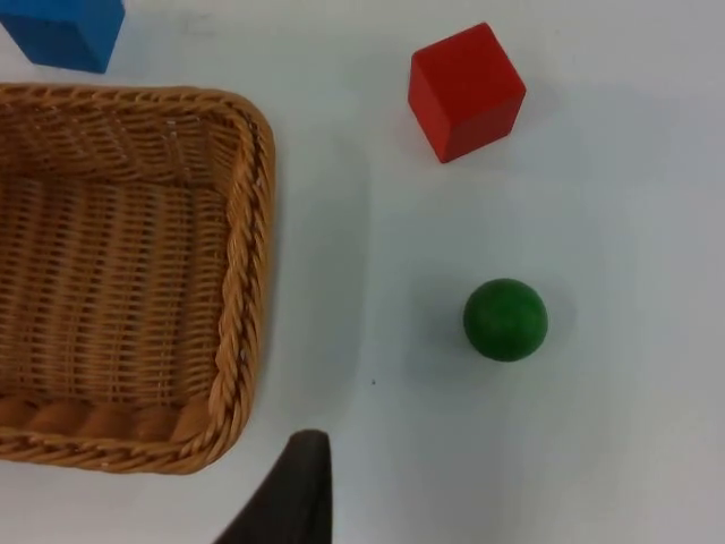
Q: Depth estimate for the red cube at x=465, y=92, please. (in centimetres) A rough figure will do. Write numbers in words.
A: Thirty-eight centimetres.
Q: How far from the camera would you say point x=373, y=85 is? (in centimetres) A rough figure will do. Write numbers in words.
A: Forty-four centimetres.
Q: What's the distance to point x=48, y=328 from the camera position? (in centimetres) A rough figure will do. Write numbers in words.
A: Thirty-eight centimetres.
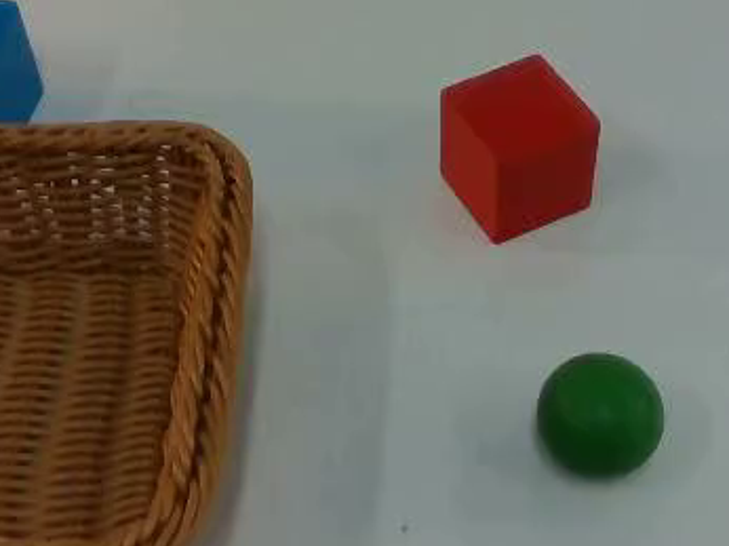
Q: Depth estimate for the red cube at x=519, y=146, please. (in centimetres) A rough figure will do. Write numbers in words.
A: Fifty centimetres.
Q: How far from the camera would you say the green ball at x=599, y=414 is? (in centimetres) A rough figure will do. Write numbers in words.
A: Forty-three centimetres.
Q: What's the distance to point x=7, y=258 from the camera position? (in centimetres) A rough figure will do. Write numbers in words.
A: Fifty-two centimetres.
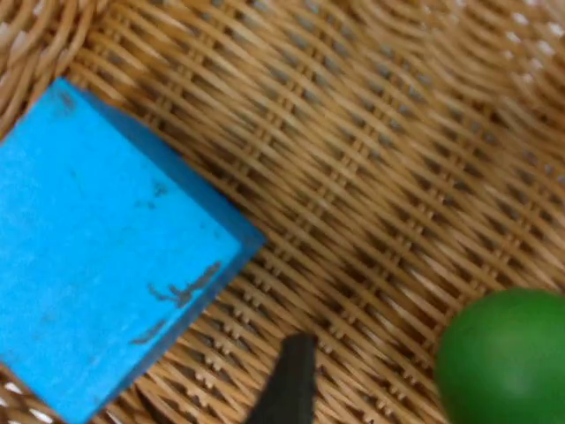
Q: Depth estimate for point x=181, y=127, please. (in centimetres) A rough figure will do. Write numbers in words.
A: Sixteen centimetres.
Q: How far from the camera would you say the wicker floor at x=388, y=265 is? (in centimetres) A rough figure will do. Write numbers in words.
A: Sixteen centimetres.
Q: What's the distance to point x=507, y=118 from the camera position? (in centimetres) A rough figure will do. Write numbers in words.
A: Fifteen centimetres.
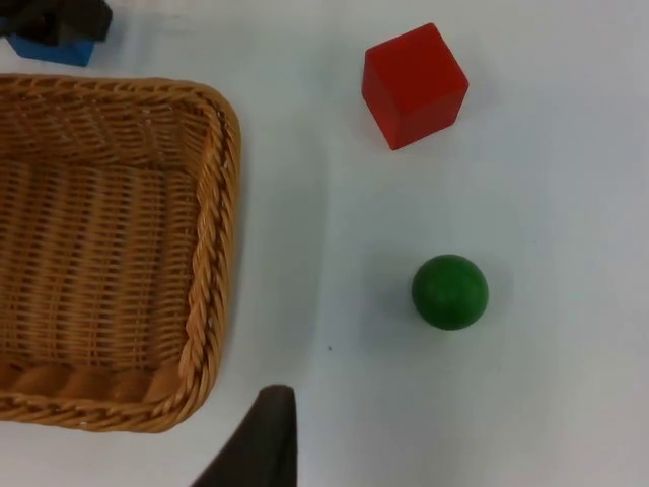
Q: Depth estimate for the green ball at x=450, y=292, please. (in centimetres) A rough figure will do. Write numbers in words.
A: Thirty-four centimetres.
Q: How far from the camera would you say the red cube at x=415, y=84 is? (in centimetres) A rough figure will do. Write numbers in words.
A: Thirty-eight centimetres.
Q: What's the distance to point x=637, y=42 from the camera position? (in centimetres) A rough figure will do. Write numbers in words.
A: Forty-four centimetres.
